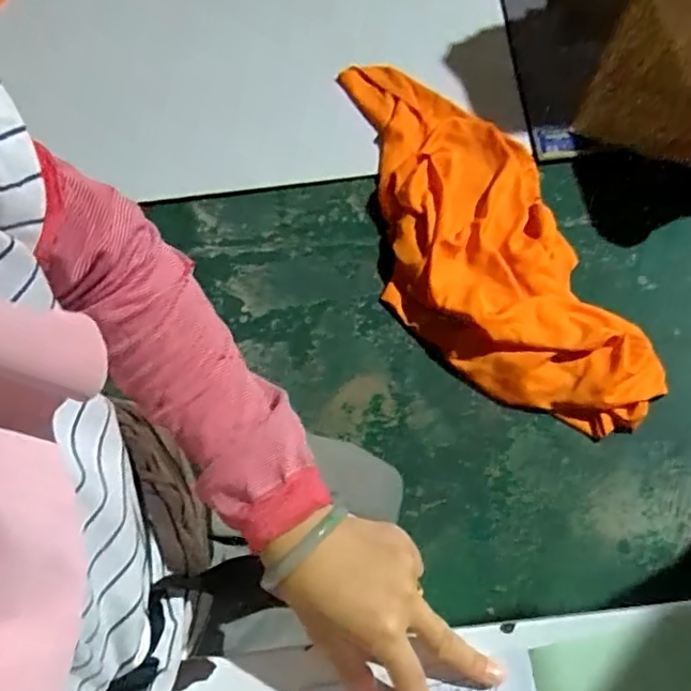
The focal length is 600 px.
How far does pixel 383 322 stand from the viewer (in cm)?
138.6

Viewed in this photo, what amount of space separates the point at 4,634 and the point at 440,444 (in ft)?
3.65

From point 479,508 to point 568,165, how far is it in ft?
2.83

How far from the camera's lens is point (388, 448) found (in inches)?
50.91

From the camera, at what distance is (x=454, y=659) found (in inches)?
13.91

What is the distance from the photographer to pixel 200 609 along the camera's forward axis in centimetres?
41.8

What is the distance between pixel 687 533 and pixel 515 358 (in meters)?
0.51

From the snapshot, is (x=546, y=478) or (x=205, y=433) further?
(x=546, y=478)

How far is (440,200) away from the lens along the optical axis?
139.9 cm

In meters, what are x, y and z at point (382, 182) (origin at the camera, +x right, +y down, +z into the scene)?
(0.099, -0.400, 1.503)

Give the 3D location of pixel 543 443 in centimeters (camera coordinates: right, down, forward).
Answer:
(42.9, 21.0, 123.1)

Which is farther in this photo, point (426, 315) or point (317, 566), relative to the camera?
point (426, 315)

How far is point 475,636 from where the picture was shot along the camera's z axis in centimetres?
37.4

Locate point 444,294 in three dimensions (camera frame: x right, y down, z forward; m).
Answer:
(0.222, -0.111, 1.302)

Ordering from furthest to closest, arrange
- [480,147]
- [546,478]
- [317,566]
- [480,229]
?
[480,147] → [480,229] → [546,478] → [317,566]

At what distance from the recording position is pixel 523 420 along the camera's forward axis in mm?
1261

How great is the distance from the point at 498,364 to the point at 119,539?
1.07 m

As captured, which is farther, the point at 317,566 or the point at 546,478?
the point at 546,478

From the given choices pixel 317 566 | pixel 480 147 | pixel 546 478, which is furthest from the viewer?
pixel 480 147

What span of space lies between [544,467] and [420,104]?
95.1 centimetres

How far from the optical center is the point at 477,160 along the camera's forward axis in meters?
1.43

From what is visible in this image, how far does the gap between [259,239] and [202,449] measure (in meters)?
1.23

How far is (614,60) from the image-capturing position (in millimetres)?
1609
